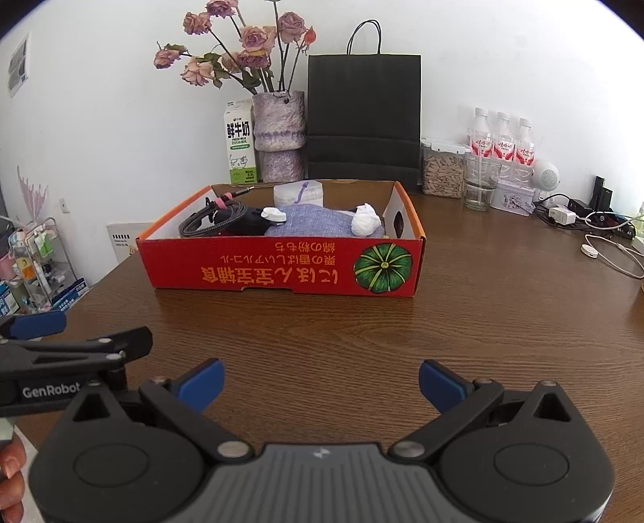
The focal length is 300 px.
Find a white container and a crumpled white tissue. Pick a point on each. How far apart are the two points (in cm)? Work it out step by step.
White container: at (298, 193), depth ≈ 38.8 cm
Crumpled white tissue: at (364, 221), depth ≈ 32.8 cm
Gap across the image ≈ 9.6 cm
Depth gap = 38.8 - 32.8 = 6.0 cm
Distance = √(gap across the image² + depth gap²) = √(9.6² + 6.0²) = 11.3 cm
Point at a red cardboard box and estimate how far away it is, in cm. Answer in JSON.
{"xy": [282, 272], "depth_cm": 31.4}
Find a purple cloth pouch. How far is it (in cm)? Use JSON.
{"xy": [310, 225], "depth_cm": 33.7}
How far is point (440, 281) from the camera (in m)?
0.348
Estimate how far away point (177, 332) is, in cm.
28.6
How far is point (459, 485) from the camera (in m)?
0.042
